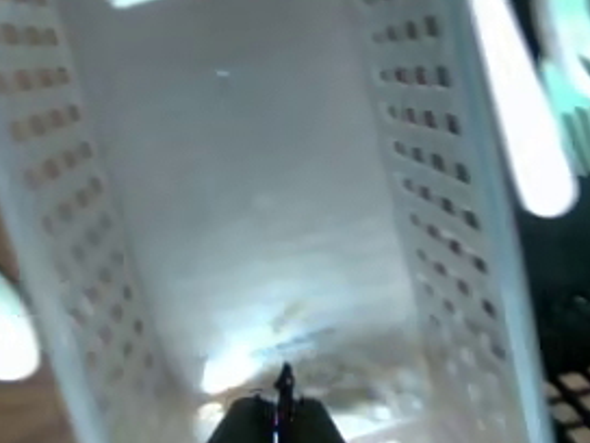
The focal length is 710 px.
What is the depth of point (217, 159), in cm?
26.8
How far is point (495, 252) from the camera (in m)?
0.186
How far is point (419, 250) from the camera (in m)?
0.266
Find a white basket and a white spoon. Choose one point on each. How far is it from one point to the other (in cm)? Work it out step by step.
White basket: at (235, 237), depth ~ 27.4 cm
White spoon: at (545, 181), depth ~ 26.5 cm
Difference across the image ~ 11.9 cm
Depth difference = 27.4 - 26.5 = 0.9 cm
Distance = sqrt(difference across the image**2 + depth difference**2) = sqrt(11.9**2 + 0.9**2) = 11.9 cm
